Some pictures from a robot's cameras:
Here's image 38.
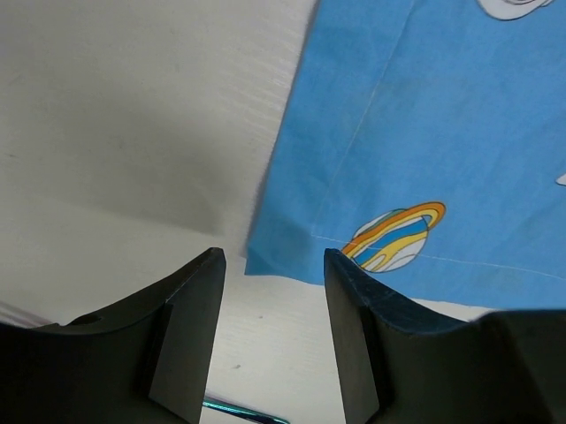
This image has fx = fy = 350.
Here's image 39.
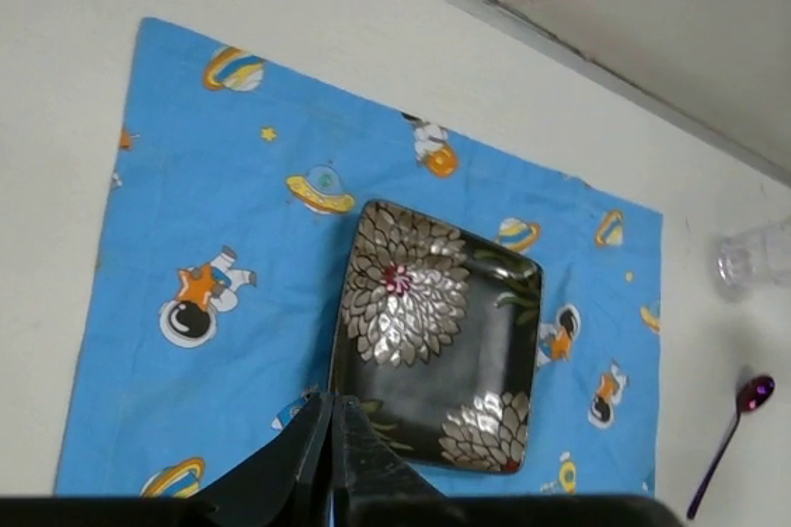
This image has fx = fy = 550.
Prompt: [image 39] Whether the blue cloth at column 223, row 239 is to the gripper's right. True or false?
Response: false

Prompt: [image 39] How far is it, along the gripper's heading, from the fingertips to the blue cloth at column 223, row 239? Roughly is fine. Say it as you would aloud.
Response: twenty-two centimetres

